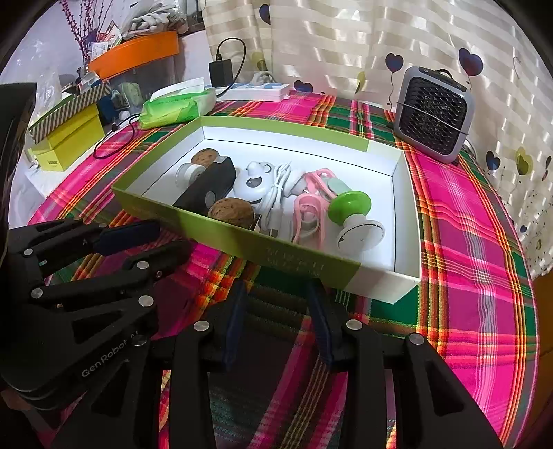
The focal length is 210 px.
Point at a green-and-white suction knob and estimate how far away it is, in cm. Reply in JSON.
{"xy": [349, 207], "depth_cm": 13.6}
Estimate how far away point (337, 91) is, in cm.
39.8
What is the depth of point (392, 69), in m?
0.29
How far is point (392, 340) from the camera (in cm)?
6.9
